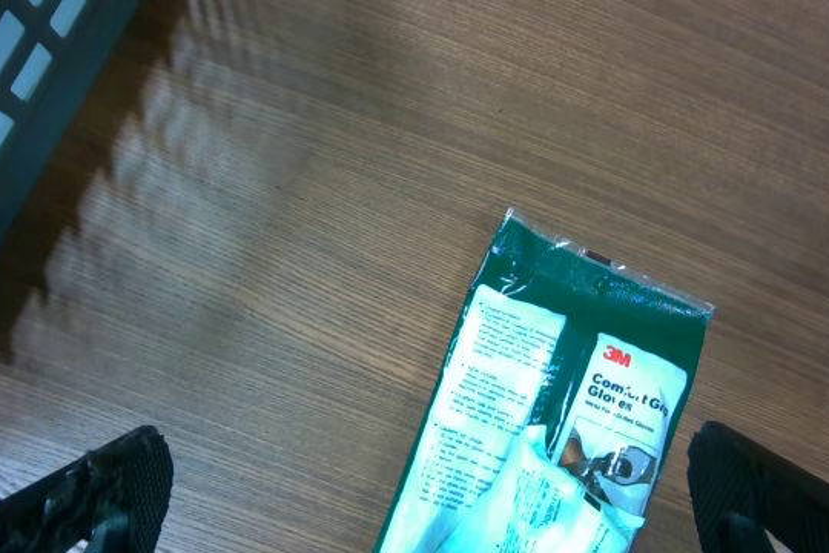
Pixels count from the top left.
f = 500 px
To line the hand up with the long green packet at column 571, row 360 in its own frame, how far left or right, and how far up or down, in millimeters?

Aligning the claw with the long green packet at column 571, row 360 in gripper coordinates takes 76 mm to the right and 85 mm down.

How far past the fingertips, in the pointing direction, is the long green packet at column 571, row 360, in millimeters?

151 mm more.

